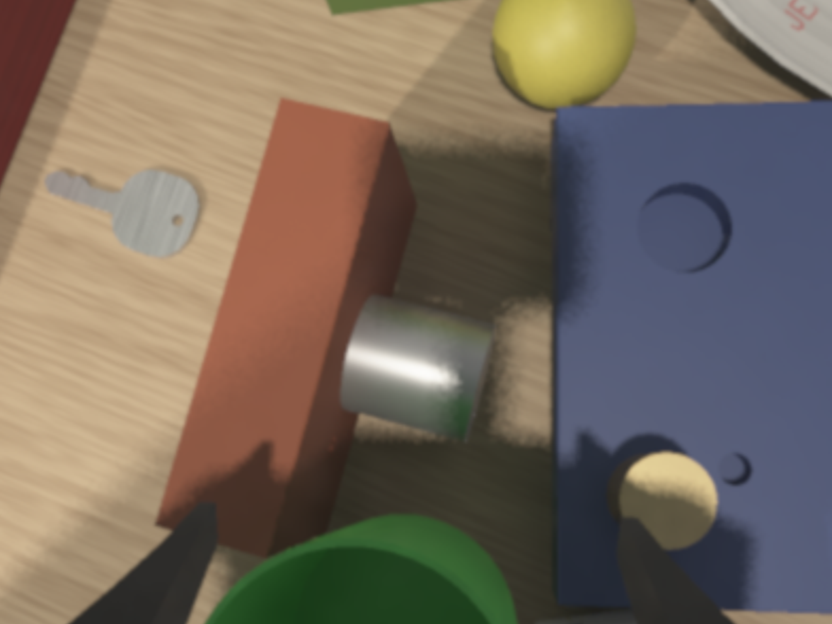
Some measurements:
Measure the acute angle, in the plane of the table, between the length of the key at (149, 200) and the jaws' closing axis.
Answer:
17°
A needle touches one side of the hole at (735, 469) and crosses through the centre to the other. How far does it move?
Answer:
9 mm
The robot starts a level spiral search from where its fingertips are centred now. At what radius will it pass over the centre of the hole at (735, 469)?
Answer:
78 mm
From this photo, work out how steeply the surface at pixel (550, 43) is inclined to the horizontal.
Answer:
35°
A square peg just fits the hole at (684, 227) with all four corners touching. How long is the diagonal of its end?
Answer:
26 mm
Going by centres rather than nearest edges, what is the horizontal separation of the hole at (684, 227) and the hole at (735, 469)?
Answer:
68 mm
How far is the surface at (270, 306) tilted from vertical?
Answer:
90°
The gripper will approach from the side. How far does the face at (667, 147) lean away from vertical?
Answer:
90°
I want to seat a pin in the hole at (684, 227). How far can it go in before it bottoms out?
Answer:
11 mm
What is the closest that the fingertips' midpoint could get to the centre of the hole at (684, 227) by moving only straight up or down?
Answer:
101 mm
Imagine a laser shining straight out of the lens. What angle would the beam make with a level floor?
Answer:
79°
